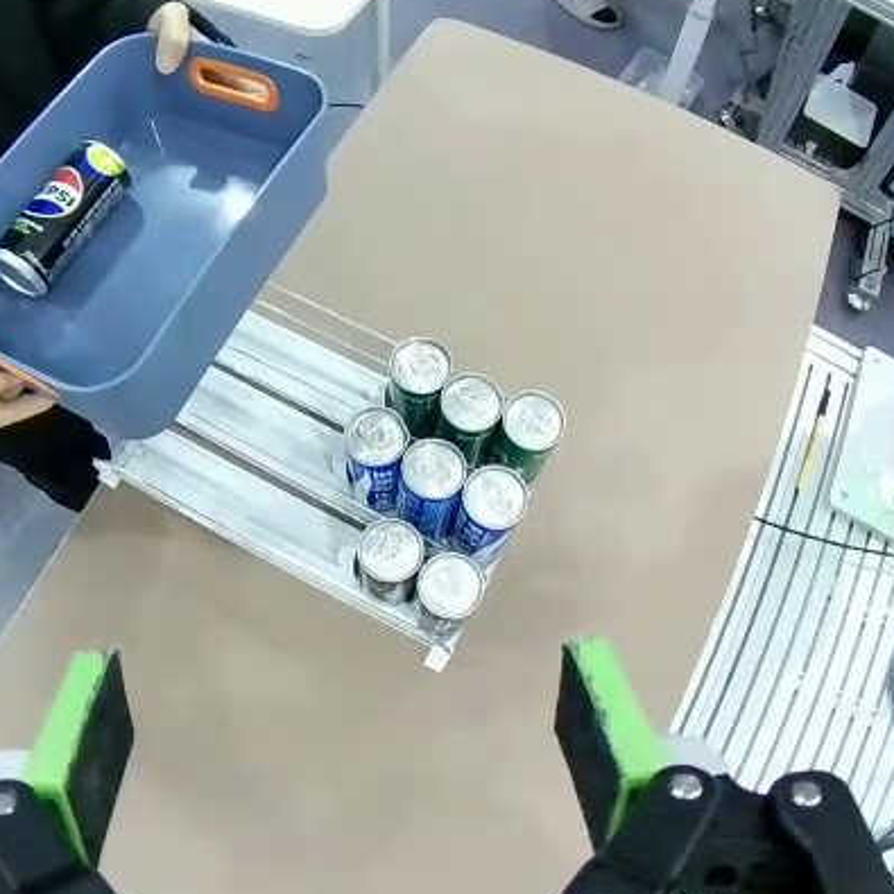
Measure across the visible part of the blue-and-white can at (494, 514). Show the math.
Actual span ≈ 4.6 cm
Edge pixels: (462, 500), (516, 524)
Span in pixels = √((516 − 462)² + (524 − 500)²) = 59 px
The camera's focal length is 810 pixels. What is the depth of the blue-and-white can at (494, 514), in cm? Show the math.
Depth = focal length × actual span ÷ span in pixels = 810 × 4.6 ÷ 59 = 63.2 cm
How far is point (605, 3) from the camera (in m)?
2.205
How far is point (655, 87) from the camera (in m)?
2.087
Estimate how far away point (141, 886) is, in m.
0.632
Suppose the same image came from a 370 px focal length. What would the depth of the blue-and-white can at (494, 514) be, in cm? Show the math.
Depth = focal length × actual span ÷ span in pixels = 370 × 4.6 ÷ 59 = 28.8 cm
